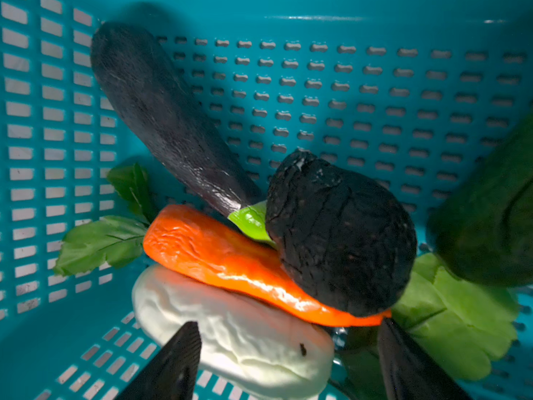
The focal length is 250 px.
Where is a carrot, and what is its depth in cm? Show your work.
Position in the image: (189, 242)
Opposite edges: (151, 223), (351, 325)
Apparent size = √((351 - 151)² + (325 - 223)²) = 225 px
Actual size ≈ 12.1 cm
Distance from the camera = focal length × actual size / apparent size = 250 × 12.1 / 225 = 13.4 cm
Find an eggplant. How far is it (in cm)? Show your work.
Position in the image: (150, 97)
Opposite edges: (101, 25), (231, 213)
Apparent size = √((231 - 101)² + (213 - 25)²) = 229 px
Actual size ≈ 11.8 cm
Distance from the camera = focal length × actual size / apparent size = 250 × 11.8 / 229 = 12.9 cm
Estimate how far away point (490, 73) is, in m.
0.114
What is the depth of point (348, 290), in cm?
9.2
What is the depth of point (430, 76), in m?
0.122
